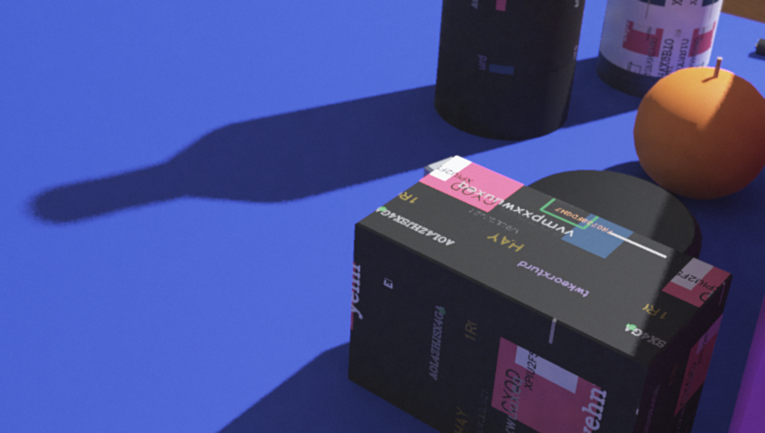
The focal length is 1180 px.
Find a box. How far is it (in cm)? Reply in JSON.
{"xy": [526, 313], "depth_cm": 39.6}
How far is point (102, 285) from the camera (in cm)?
51.7
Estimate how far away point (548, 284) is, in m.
0.405
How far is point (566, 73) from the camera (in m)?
0.631
